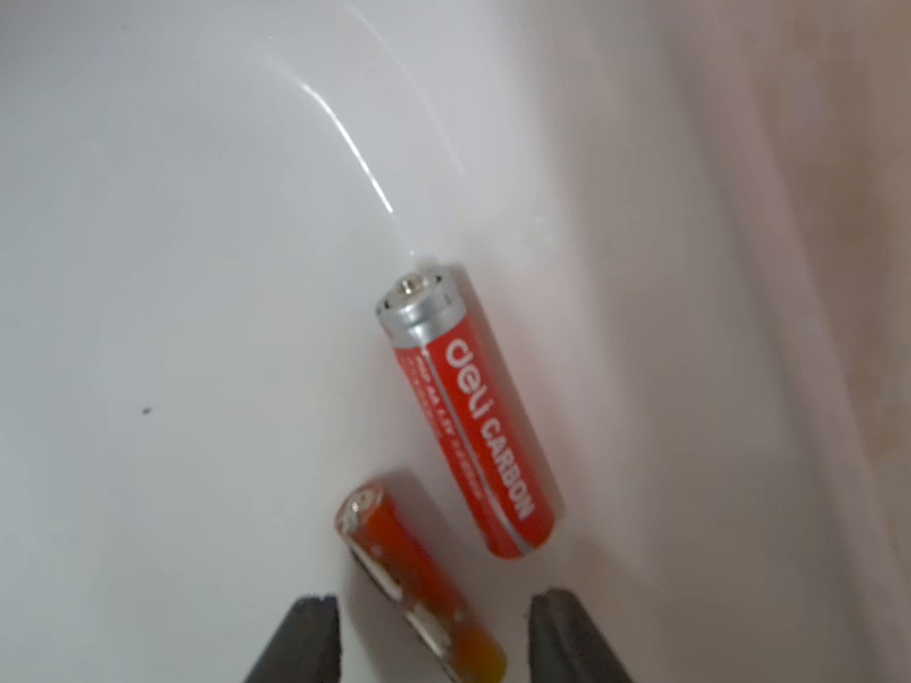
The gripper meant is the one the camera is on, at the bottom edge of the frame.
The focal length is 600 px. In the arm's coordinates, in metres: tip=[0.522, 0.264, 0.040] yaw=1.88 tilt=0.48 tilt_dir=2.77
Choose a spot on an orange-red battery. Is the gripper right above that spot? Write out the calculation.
Orange-red battery: at (400, 561)
Going straight down, the gripper lands at: (411, 604)
Offset right in the image ≈ -0.002 m
Offset up in the image ≈ 0.008 m
Image right, in the arm's axes = (cos(yaw), sin(yaw)) = (cos(1.88), sin(1.88)) = (-0.304, 0.953)
Image up, in the arm's axes = (-sin(yaw), cos(yaw)) = (-0.953, -0.304)
Move = offset right × image right + offset up × image up = -0.002 × (-0.304, 0.953) + 0.008 × (-0.953, -0.304) = (-0.007, -0.004) m
New position = tip + move = (0.522, 0.264) + (-0.007, -0.004) = (0.515, 0.260) m
Distance to move = √((-0.007)² + (-0.004)²) = 0.008 m
Lined up (within 0.02 m)? 0.008 < 0.02, so yes
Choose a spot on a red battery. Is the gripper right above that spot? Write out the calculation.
Red battery: at (470, 422)
Going straight down, the gripper lands at: (411, 604)
Offset right in the image ≈ 0.008 m
Offset up in the image ≈ 0.032 m
Image right, in the arm's axes = (cos(yaw), sin(yaw)) = (cos(1.88), sin(1.88)) = (-0.304, 0.953)
Image up, in the arm's axes = (-sin(yaw), cos(yaw)) = (-0.953, -0.304)
Move = offset right × image right + offset up × image up = 0.008 × (-0.304, 0.953) + 0.032 × (-0.953, -0.304) = (-0.033, -0.002) m
New position = tip + move = (0.522, 0.264) + (-0.033, -0.002) = (0.489, 0.262) m
Distance to move = √((-0.033)² + (-0.002)²) = 0.033 m
Lined up (within 0.02 m)? 0.033 ≥ 0.02, so no
